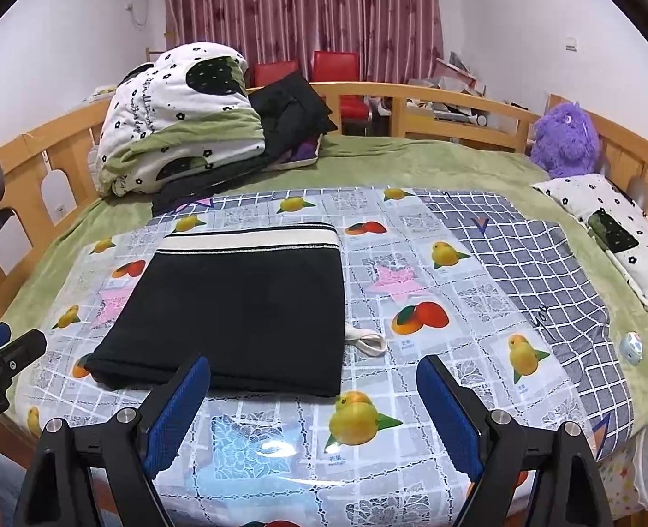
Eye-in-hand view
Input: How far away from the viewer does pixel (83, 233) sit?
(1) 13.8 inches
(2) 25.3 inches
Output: (2) 25.3 inches
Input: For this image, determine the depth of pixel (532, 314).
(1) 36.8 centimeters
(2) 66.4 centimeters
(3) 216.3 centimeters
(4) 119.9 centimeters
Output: (1) 36.8 centimeters
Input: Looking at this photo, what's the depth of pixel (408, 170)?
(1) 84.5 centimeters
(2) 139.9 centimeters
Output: (1) 84.5 centimeters
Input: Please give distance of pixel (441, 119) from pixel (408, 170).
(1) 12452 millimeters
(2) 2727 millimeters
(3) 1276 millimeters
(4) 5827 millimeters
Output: (3) 1276 millimeters
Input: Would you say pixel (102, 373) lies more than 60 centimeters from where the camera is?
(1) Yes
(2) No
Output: (2) No
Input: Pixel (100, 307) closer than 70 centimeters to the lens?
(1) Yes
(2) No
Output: (1) Yes
